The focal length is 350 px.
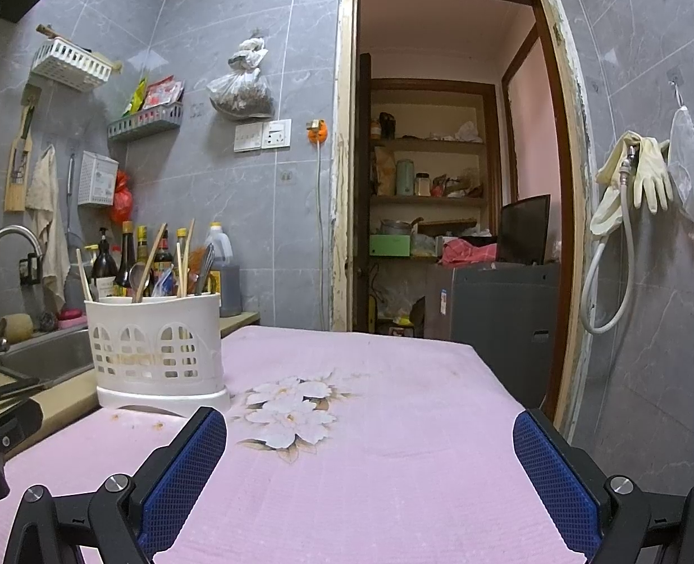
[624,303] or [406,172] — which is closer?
[624,303]

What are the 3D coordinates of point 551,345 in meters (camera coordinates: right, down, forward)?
(0.834, 0.247, 1.216)

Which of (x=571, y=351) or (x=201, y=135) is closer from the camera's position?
(x=571, y=351)

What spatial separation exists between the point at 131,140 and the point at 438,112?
1.90 meters

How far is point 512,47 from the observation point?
152.3 cm

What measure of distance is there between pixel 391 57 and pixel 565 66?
1.53 m

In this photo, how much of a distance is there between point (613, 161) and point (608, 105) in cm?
27.3

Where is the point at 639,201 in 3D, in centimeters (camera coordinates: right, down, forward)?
(64.9, -19.9, 55.3)

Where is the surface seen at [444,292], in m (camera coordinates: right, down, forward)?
(0.385, 0.041, 1.333)

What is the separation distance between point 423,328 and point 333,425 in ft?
5.01

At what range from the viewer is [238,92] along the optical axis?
2.694 ft

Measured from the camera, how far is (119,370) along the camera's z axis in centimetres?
32.2

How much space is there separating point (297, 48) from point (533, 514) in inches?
46.02

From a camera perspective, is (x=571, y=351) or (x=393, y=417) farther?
(x=571, y=351)

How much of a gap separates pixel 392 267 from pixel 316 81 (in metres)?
1.44

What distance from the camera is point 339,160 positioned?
906 mm

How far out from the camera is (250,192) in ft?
3.06

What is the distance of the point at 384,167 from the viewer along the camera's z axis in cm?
214.3

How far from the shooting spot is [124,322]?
31.7cm

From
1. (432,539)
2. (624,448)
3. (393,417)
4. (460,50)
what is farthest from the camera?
(460,50)

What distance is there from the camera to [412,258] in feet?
6.91

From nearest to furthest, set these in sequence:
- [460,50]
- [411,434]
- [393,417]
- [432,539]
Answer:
[432,539] < [411,434] < [393,417] < [460,50]

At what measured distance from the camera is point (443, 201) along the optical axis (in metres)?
2.08
